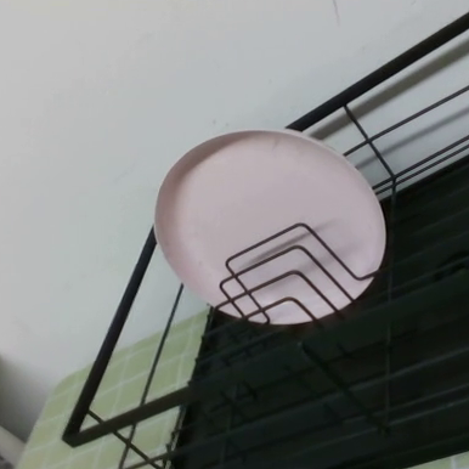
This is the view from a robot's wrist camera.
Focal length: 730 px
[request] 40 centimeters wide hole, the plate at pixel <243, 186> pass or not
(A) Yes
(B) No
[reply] (A) Yes
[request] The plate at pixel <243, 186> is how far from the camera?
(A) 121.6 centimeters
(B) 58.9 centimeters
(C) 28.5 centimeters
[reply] (B) 58.9 centimeters
